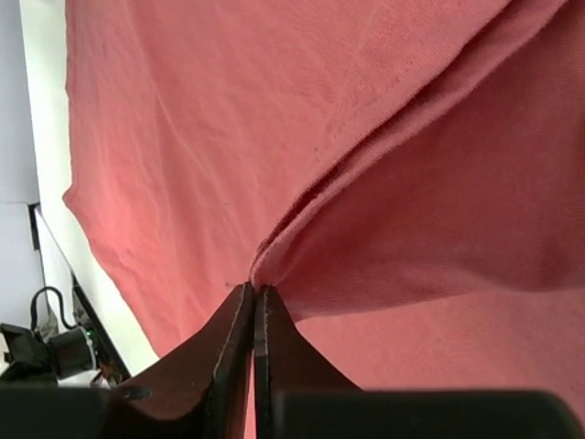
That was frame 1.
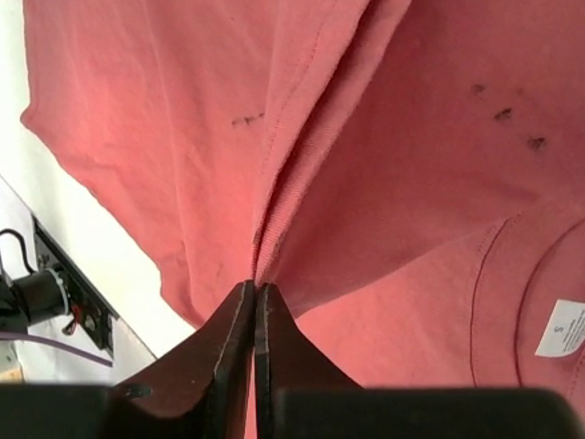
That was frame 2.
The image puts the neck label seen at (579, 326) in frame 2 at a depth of 19.7 cm.
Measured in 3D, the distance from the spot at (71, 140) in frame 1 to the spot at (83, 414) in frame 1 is 65.5 cm.
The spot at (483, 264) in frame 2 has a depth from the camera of 23.8 cm.
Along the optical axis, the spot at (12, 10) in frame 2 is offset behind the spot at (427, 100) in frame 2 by 37.2 cm.
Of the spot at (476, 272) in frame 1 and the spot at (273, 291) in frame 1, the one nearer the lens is the spot at (273, 291) in frame 1.
